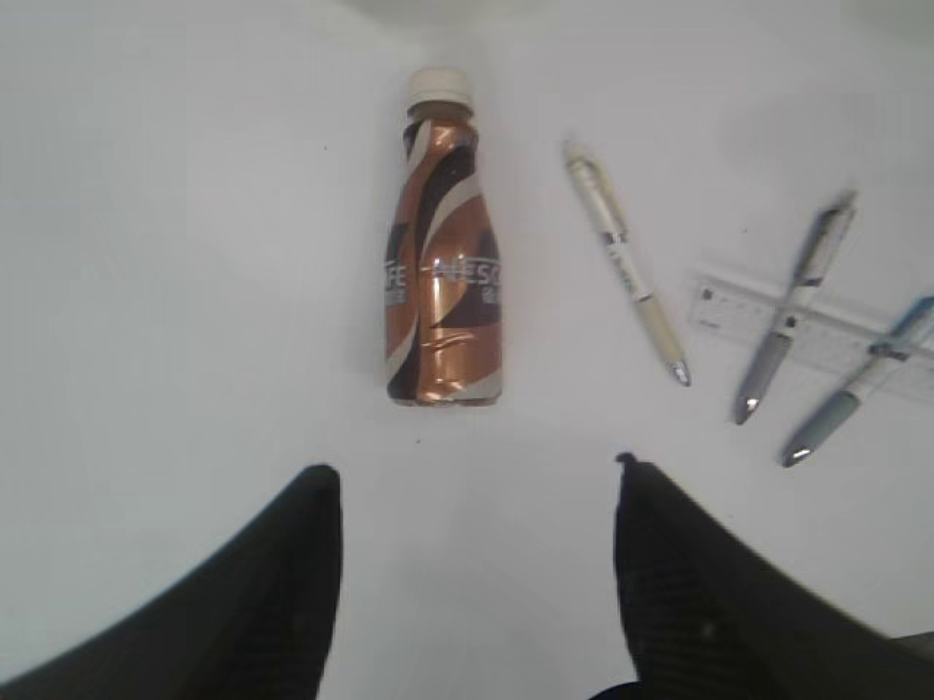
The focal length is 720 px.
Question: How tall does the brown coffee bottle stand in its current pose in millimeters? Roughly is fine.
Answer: 59 millimeters

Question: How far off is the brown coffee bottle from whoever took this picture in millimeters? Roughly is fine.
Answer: 326 millimeters

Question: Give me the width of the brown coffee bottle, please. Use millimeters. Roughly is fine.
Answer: 49 millimeters

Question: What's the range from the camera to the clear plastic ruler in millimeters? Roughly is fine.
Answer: 400 millimeters

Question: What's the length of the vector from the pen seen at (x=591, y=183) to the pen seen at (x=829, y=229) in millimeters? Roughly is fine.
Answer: 138 millimeters

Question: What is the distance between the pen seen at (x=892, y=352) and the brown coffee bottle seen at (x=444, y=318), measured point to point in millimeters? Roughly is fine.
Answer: 263 millimeters

